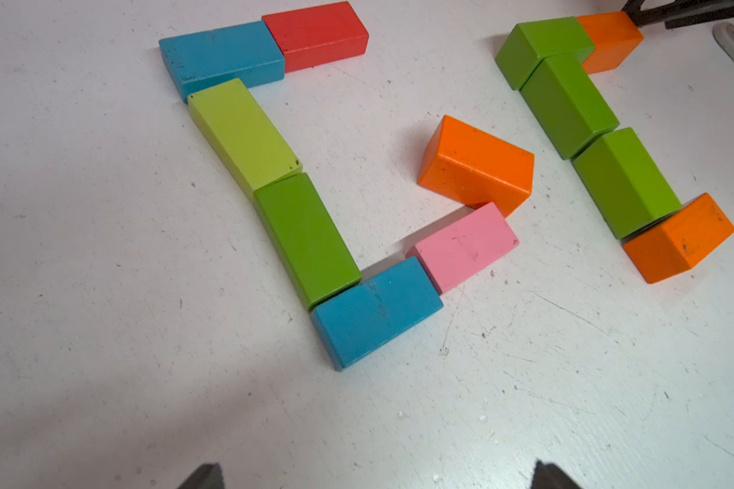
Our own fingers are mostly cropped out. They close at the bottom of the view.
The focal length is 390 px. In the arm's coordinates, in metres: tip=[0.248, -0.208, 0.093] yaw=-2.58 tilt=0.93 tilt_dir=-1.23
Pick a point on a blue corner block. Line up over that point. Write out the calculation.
Blue corner block: at (358, 319)
Spot straight below the gripper: (321, 475)
Error right in the picture ≈ 0.011 m
Error up in the picture ≈ 0.061 m
Picture right, in the arm's axes = (cos(yaw), sin(yaw)) = (cos(-2.58), sin(-2.58)) = (-0.846, -0.533)
Picture up, in the arm's axes = (-sin(yaw), cos(yaw)) = (0.533, -0.846)
Move = error right × picture right + error up × picture up = 0.011 × (-0.846, -0.533) + 0.061 × (0.533, -0.846) = (0.023, -0.057) m
Target = tip + move = (0.248, -0.208) + (0.023, -0.057) = (0.271, -0.265) m
Length of the move = √(0.023² + (-0.057)²) = 0.061 m
Lined up before the move (within 0.02 m)? 0.061 ≥ 0.02, so no
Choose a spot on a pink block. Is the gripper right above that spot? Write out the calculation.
Pink block: at (474, 242)
Spot straight below the gripper: (321, 475)
Error right in the picture ≈ 0.076 m
Error up in the picture ≈ 0.107 m
Picture right, in the arm's axes = (cos(yaw), sin(yaw)) = (cos(-2.58), sin(-2.58)) = (-0.846, -0.533)
Picture up, in the arm's axes = (-sin(yaw), cos(yaw)) = (0.533, -0.846)
Move = error right × picture right + error up × picture up = 0.076 × (-0.846, -0.533) + 0.107 × (0.533, -0.846) = (-0.007, -0.131) m
Target = tip + move = (0.248, -0.208) + (-0.007, -0.131) = (0.241, -0.339) m
Length of the move = √((-0.007)² + (-0.131)²) = 0.131 m
Lined up (within 0.02 m)? 0.131 ≥ 0.02, so no
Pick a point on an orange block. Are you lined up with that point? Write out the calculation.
Orange block: at (474, 169)
Spot straight below the gripper: (321, 475)
Error right in the picture ≈ 0.072 m
Error up in the picture ≈ 0.141 m
Picture right, in the arm's axes = (cos(yaw), sin(yaw)) = (cos(-2.58), sin(-2.58)) = (-0.846, -0.533)
Picture up, in the arm's axes = (-sin(yaw), cos(yaw)) = (0.533, -0.846)
Move = error right × picture right + error up × picture up = 0.072 × (-0.846, -0.533) + 0.141 × (0.533, -0.846) = (0.014, -0.158) m
Target = tip + move = (0.248, -0.208) + (0.014, -0.158) = (0.262, -0.366) m
Length of the move = √(0.014² + (-0.158)²) = 0.159 m
Lined up (within 0.02 m)? 0.159 ≥ 0.02, so no
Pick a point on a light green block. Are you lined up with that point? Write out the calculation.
Light green block: at (242, 136)
Spot straight below the gripper: (321, 475)
Error right in the picture ≈ -0.051 m
Error up in the picture ≈ 0.147 m
Picture right, in the arm's axes = (cos(yaw), sin(yaw)) = (cos(-2.58), sin(-2.58)) = (-0.846, -0.533)
Picture up, in the arm's axes = (-sin(yaw), cos(yaw)) = (0.533, -0.846)
Move = error right × picture right + error up × picture up = -0.051 × (-0.846, -0.533) + 0.147 × (0.533, -0.846) = (0.121, -0.097) m
Target = tip + move = (0.248, -0.208) + (0.121, -0.097) = (0.369, -0.305) m
Length of the move = √(0.121² + (-0.097)²) = 0.155 m
Lined up (within 0.02 m)? 0.155 ≥ 0.02, so no
